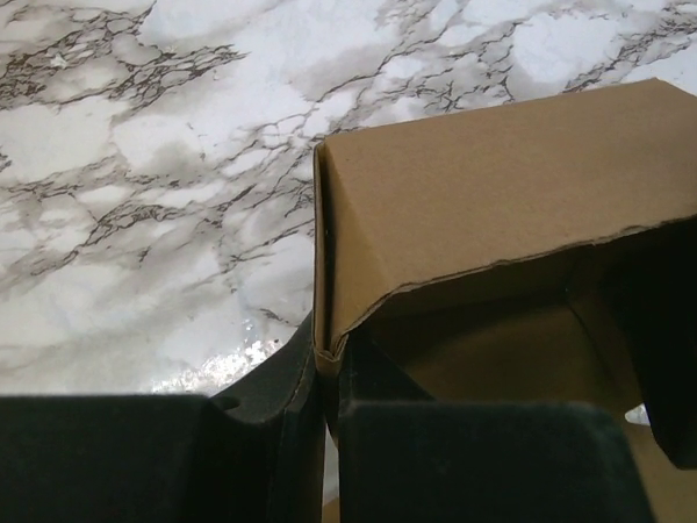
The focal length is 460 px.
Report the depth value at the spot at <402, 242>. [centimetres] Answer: About 9.2 cm.
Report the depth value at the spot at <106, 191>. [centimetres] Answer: About 21.3 cm.
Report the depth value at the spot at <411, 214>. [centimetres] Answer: About 9.7 cm.
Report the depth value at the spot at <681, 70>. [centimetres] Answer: About 24.5 cm.
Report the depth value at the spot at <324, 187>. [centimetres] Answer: About 11.8 cm.
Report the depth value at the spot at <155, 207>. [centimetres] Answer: About 21.1 cm.
